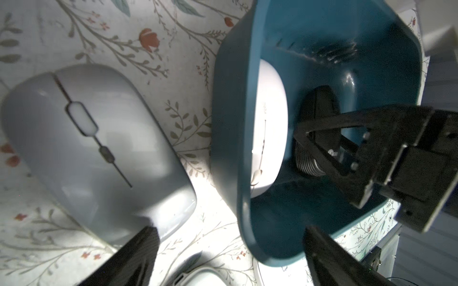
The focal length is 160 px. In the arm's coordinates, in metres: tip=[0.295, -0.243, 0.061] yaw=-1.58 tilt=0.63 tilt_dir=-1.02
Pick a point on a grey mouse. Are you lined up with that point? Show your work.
Grey mouse: pixel (83, 131)
Where the gripper would land if it went straight down: (228, 233)
Gap right in the picture ≈ -0.064 m
Gap up in the picture ≈ 0.058 m
Picture right, in the arm's axes = (cos(yaw), sin(yaw)) = (cos(-1.58), sin(-1.58)) = (-0.009, -1.000)
Picture up, in the arm's axes = (-sin(yaw), cos(yaw)) = (1.000, -0.009)
Move = gap right × picture right + gap up × picture up = -0.064 × (-0.009, -1.000) + 0.058 × (1.000, -0.009) = (0.059, 0.063) m
Goal = tip + move = (0.295, -0.243) + (0.059, 0.063) = (0.354, -0.180) m
Distance to move = √(0.059² + 0.063²) = 0.086 m
Lined up (within 0.02 m)? 0.086 ≥ 0.02, so no
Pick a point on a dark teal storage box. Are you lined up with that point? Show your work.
Dark teal storage box: pixel (346, 45)
Where the gripper would land if it went straight down: (228, 233)
Gap right in the picture ≈ 0.141 m
Gap up in the picture ≈ 0.129 m
Picture right, in the arm's axes = (cos(yaw), sin(yaw)) = (cos(-1.58), sin(-1.58)) = (-0.009, -1.000)
Picture up, in the arm's axes = (-sin(yaw), cos(yaw)) = (1.000, -0.009)
Move = gap right × picture right + gap up × picture up = 0.141 × (-0.009, -1.000) + 0.129 × (1.000, -0.009) = (0.128, -0.142) m
Goal = tip + move = (0.295, -0.243) + (0.128, -0.142) = (0.423, -0.385) m
Distance to move = √(0.128² + (-0.142)²) = 0.191 m
Lined up (within 0.02 m)? 0.191 ≥ 0.02, so no
